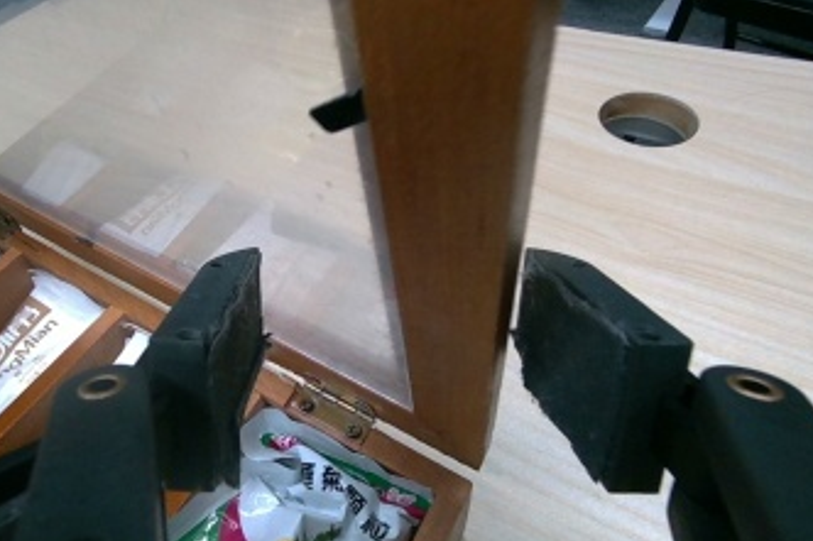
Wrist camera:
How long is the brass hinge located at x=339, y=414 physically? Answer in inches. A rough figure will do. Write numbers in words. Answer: One inch
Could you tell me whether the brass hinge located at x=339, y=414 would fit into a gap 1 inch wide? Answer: Yep
